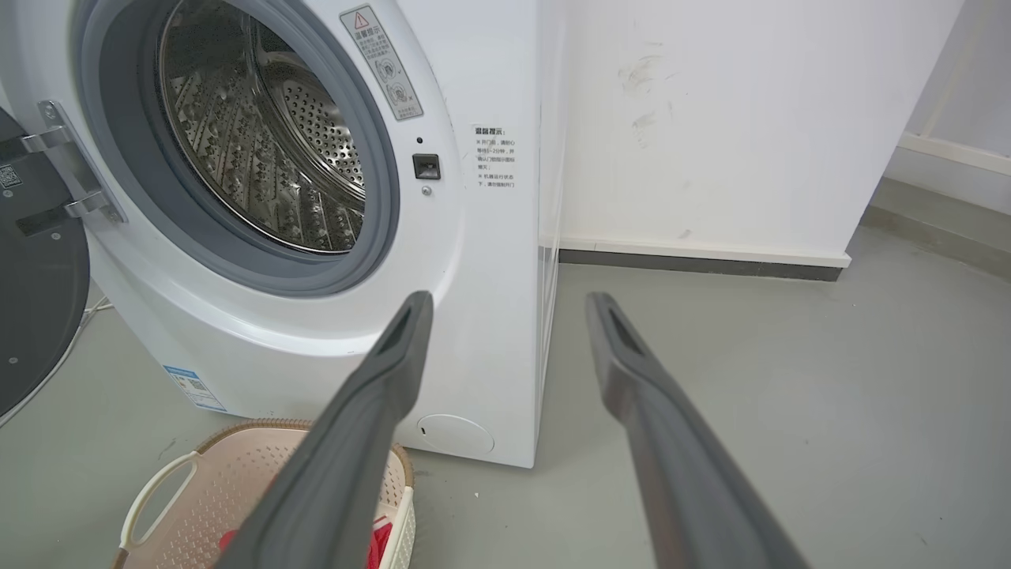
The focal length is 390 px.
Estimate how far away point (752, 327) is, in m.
0.823
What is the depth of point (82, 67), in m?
0.342
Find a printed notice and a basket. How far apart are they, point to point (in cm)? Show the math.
Printed notice: at (496, 152), depth ≈ 30.0 cm
Basket: at (240, 457), depth ≈ 52.9 cm
Gap in the image plane ≈ 49.6 cm
Depth gap = 52.9 - 30.0 = 22.9 cm
Straight-line distance = √(gap in the image plane² + depth gap²) = √(49.6² + 22.9²) = 54.6 cm
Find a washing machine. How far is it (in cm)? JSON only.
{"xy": [300, 147], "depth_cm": 77.2}
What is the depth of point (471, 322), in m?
0.414
